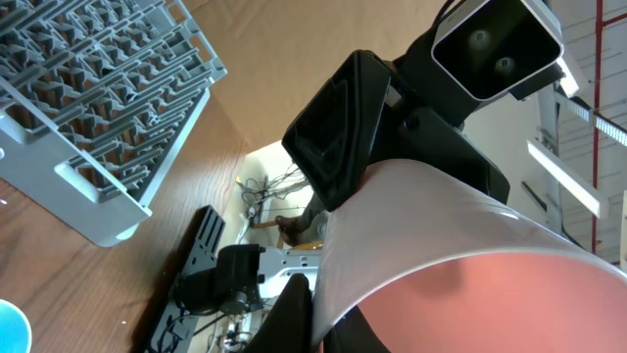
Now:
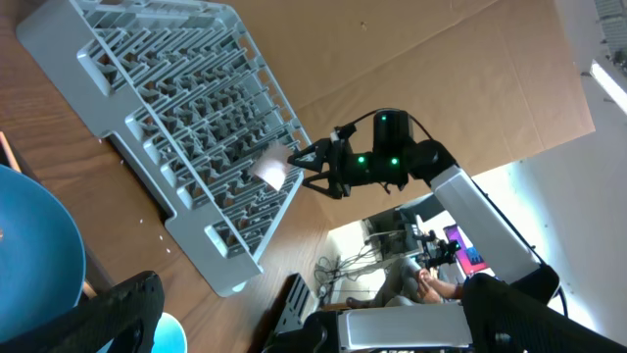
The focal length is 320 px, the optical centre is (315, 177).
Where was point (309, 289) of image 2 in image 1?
[225, 219]
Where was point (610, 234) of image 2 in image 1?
[503, 141]
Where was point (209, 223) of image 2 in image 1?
[59, 160]
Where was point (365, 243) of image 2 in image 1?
[293, 162]
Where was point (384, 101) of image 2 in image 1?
[296, 0]
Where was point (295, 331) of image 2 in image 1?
[206, 271]
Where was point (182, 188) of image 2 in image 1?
[2, 114]
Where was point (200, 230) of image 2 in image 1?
[49, 171]
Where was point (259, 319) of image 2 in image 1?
[162, 262]
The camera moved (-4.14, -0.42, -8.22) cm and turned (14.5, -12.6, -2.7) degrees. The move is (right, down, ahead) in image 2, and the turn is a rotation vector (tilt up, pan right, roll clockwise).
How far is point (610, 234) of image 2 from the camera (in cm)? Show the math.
In image 1: (503, 141)
Lens distortion: small
Without the rotation = (503, 141) rotated by (-14.5, 12.6, 2.7) degrees = (616, 236)
Shift in x = 616 - 610 = 6 px, too small to triangulate
Depth by eye: about 317.3 cm
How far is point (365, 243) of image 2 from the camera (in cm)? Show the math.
In image 1: (293, 162)
Lens distortion: small
Without the rotation = (293, 162) rotated by (-14.5, 12.6, 2.7) degrees = (363, 245)
Shift in x = 363 - 365 = -2 px, too small to triangulate
Depth by eye: about 328.0 cm
